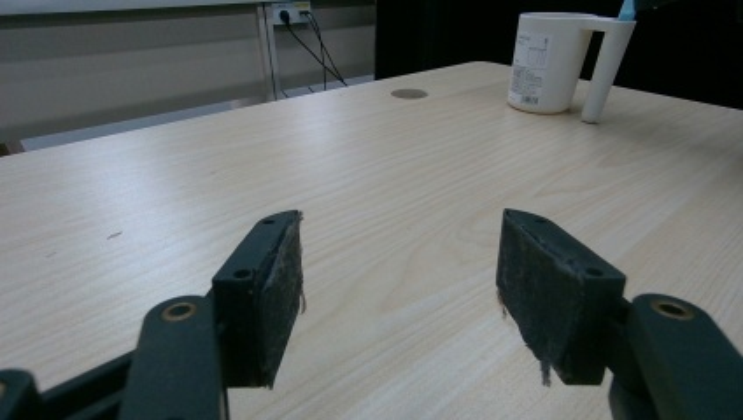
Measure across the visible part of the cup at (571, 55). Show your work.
True size ≈ 9.9 cm
Opposite edges: (516, 46), (620, 63)
Size in the image = sqrt((620 - 516)^2 + (63 - 46)^2) = 105 px
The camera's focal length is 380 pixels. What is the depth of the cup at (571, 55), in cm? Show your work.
Distance = focal length * true size / size in the image = 380 * 9.9 / 105 = 35.8 cm
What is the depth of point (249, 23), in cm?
136.0
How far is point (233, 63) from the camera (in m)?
1.38
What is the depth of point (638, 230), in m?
0.24
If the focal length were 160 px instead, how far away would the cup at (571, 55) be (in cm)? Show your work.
Distance = focal length * true size / size in the image = 160 * 9.9 / 105 = 15.1 cm
